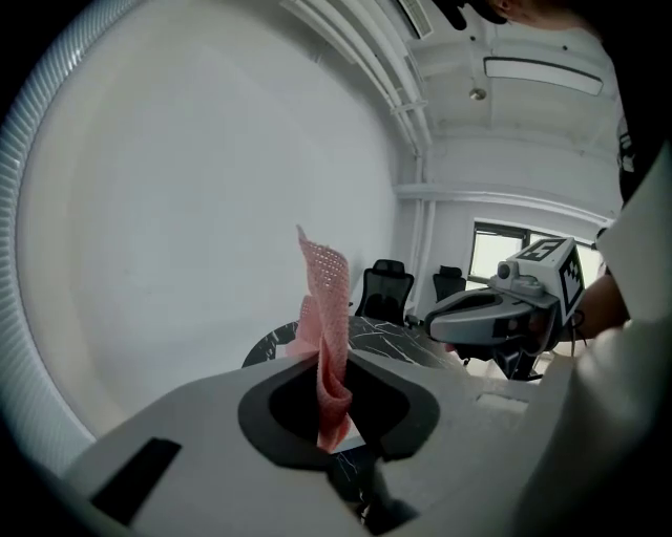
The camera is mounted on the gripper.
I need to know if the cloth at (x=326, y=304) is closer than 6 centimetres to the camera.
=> no
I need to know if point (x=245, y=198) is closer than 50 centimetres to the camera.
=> no
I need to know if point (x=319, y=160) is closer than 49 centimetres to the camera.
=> no
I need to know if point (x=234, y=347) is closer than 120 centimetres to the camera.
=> yes
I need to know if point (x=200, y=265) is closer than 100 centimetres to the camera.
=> yes
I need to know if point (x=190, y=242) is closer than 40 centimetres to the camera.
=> no
